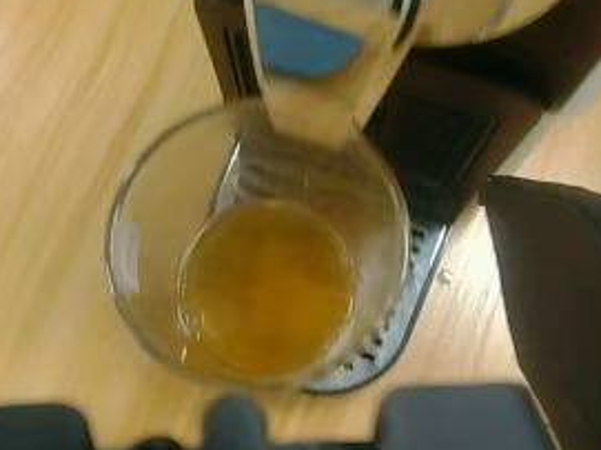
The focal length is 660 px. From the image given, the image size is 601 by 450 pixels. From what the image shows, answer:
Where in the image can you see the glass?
(260, 189)

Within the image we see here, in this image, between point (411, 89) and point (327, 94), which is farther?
point (411, 89)

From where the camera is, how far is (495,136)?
0.17 m

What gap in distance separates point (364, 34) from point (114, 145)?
196 mm

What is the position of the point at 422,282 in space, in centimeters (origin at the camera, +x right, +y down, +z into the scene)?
(4.2, 2.0, 23.7)

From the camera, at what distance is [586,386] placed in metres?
0.09

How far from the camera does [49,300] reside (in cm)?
25.7

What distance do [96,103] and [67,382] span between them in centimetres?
12.1

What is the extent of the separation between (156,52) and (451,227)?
14.8 centimetres

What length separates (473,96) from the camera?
156 millimetres

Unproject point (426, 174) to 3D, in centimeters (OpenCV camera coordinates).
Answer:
(3.9, -1.6, 21.3)

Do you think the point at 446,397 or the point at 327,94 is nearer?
the point at 446,397

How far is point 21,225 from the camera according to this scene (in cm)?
26.6

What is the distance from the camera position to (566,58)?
0.14m

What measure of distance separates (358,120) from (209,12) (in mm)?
56

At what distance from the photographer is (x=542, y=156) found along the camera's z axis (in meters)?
0.28

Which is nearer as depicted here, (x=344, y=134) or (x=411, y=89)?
(x=344, y=134)

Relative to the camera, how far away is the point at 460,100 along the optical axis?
0.524ft
